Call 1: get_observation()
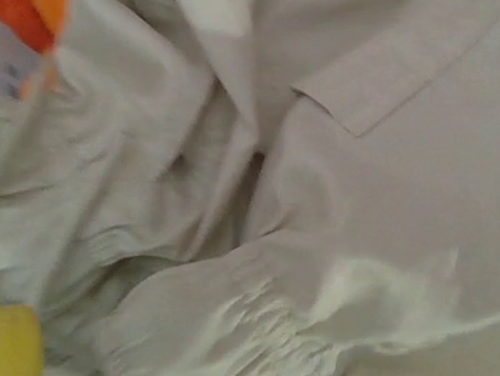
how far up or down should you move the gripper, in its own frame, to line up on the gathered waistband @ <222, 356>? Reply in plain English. Go 3.8 cm down.
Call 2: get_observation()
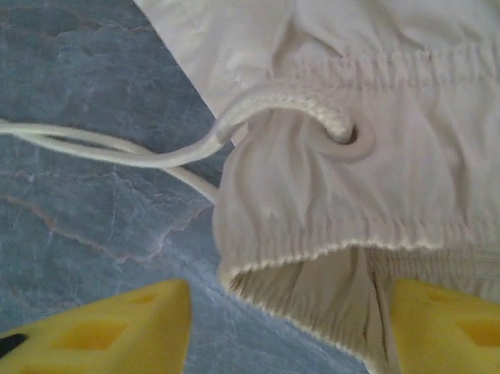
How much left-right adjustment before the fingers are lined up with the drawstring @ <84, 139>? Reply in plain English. 10.6 cm to the left to line up with the drawstring @ <84, 139>.
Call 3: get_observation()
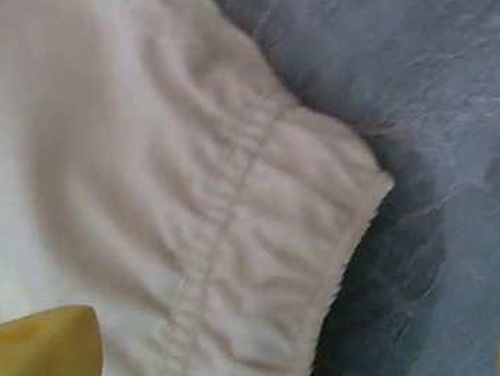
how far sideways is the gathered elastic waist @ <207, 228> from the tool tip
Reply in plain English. That's 2.5 cm to the left.
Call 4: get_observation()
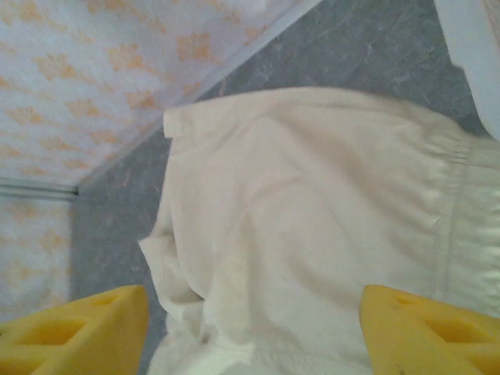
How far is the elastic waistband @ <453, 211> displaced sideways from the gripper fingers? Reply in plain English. Around 13.8 cm to the right.
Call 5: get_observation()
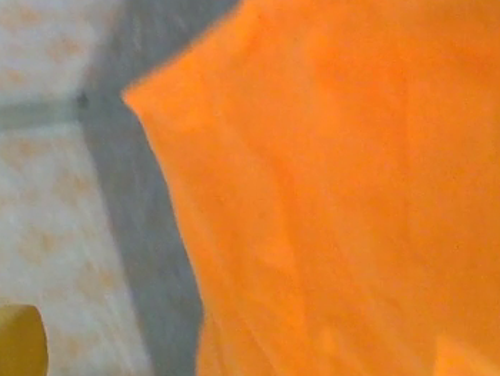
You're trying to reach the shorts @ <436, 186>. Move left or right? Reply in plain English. Should be right.
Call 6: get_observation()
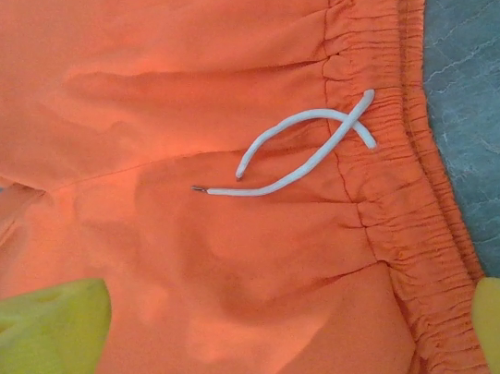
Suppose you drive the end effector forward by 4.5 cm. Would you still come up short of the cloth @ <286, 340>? yep
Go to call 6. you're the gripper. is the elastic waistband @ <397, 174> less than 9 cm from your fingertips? nope
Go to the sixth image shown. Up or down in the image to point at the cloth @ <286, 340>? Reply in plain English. It's down.
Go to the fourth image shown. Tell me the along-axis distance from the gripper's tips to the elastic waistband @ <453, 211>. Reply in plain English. 11.1 cm forward.
